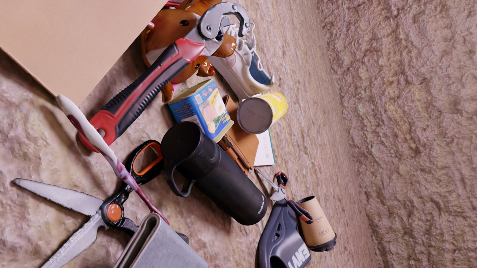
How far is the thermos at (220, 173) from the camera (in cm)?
51.4
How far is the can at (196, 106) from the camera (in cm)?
54.1
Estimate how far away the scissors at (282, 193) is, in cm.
80.7
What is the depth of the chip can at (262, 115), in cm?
72.1
